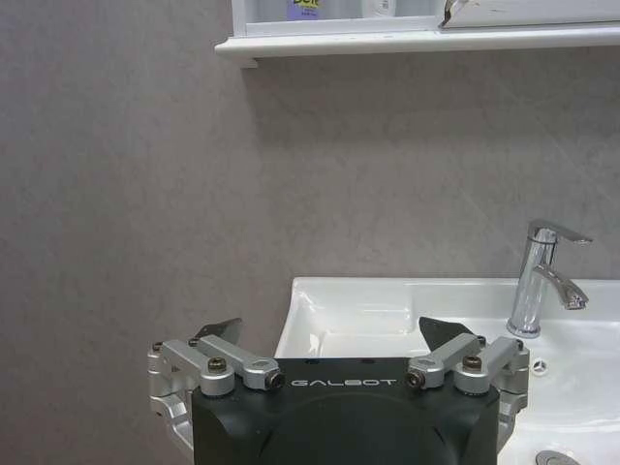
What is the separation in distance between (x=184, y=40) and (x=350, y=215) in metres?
0.39

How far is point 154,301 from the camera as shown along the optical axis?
0.75m

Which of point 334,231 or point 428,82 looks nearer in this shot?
point 428,82

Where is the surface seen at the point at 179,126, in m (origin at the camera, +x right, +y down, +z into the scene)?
(-0.226, -0.191, 0.646)

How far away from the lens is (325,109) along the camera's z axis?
0.62 meters

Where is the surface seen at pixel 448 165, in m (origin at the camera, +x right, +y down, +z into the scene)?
(0.225, -0.122, 0.628)

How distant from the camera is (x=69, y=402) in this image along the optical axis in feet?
2.74

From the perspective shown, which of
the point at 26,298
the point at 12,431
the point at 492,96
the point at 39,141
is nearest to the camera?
the point at 492,96

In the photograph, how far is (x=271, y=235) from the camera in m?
0.69

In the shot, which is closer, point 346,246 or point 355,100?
point 355,100

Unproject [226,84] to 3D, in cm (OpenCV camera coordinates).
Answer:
(-14.1, -25.2, 61.9)

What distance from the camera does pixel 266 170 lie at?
65.4cm

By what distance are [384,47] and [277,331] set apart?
52.7 cm

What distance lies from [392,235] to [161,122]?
44.5cm

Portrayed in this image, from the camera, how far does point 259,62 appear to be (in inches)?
23.75

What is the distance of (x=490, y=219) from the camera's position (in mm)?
648

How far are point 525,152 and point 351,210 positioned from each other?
29.7cm

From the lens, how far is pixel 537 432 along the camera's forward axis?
563 mm

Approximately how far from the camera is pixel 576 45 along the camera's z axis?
474 mm

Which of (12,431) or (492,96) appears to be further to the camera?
(12,431)

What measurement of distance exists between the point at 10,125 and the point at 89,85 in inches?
6.76

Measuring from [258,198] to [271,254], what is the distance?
106 mm

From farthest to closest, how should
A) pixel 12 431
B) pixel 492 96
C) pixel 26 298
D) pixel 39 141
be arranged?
pixel 12 431, pixel 26 298, pixel 39 141, pixel 492 96
